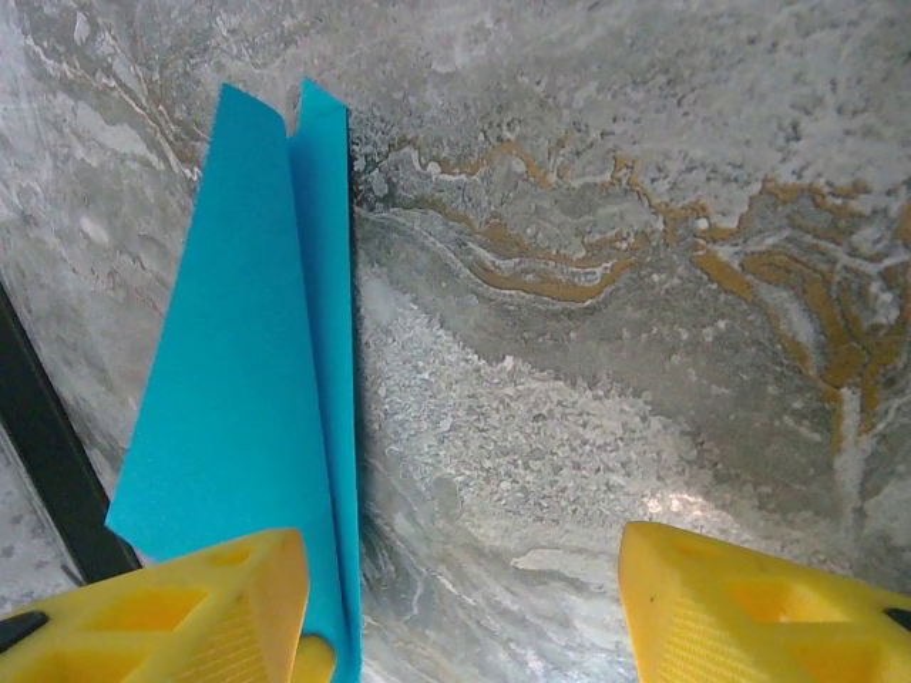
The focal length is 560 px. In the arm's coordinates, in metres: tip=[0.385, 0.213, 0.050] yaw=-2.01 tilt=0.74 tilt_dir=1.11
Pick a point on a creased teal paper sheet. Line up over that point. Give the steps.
Creased teal paper sheet: at (225, 463)
Where the gripper would land: (568, 463)
Offset right in the picture: about -0.080 m
Offset up in the picture: about -0.016 m
Picture right, in the arm's axes = (cos(yaw), sin(yaw)) = (cos(-2.01), sin(-2.01)) = (-0.425, -0.905)
Picture up, in the arm's axes = (-sin(yaw), cos(yaw)) = (0.905, -0.425)
Move = offset right * picture right + offset up * picture up = -0.080 * (-0.425, -0.905) + (-0.016) * (0.905, -0.425) = (0.020, 0.079) m
New position = tip + move = (0.385, 0.213) + (0.020, 0.079) = (0.405, 0.292) m
Length of the move = sqrt(0.020^2 + 0.079^2) = 0.081 m
Lined up before the move (within 0.02 m)? 0.081 >= 0.02, so no
